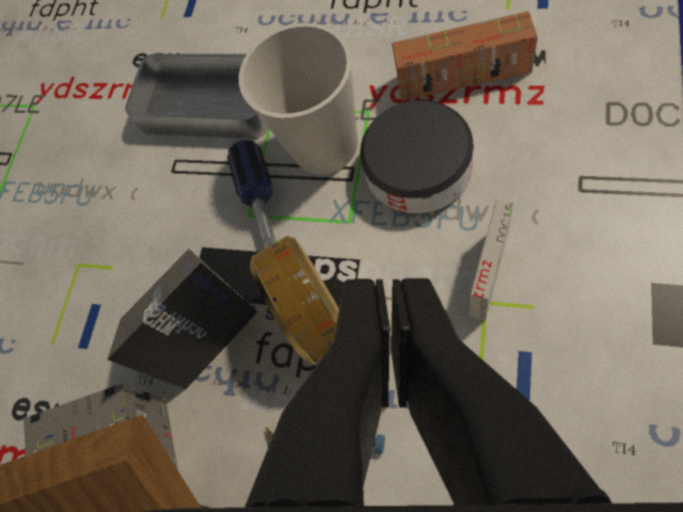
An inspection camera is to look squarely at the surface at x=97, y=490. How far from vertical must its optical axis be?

48 deg.

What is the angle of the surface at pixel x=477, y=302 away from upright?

1 deg.

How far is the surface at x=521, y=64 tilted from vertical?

0 deg.

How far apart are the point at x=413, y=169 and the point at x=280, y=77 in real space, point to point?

12.6 cm.

